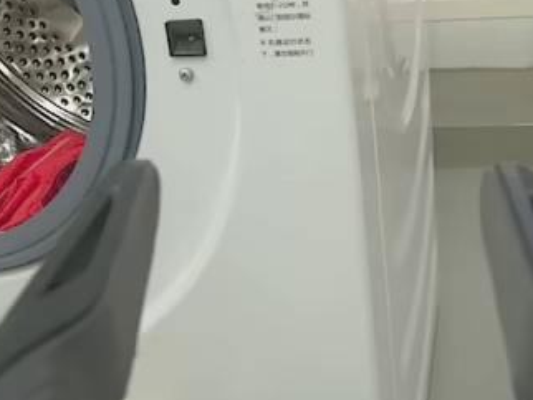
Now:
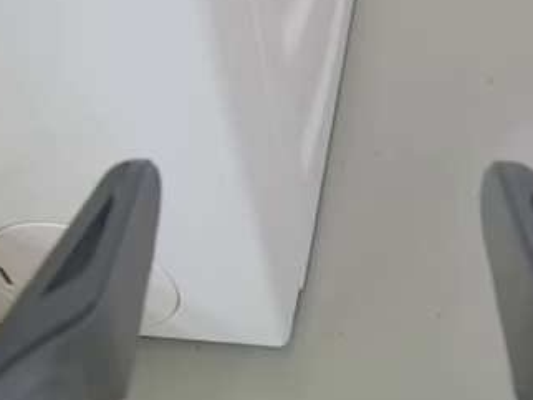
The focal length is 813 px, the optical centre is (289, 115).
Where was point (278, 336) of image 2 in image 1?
out of view
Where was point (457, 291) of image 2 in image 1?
out of view
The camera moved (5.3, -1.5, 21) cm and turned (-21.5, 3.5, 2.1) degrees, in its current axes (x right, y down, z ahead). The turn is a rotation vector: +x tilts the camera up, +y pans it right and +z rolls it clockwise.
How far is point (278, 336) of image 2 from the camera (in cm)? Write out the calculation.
Same point in image 1: out of view, so can't triangulate
Estimated depth ~ 47.1 cm
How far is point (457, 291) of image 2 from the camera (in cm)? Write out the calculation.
Same point in image 1: out of view, so can't triangulate
Estimated depth ~ 52.5 cm
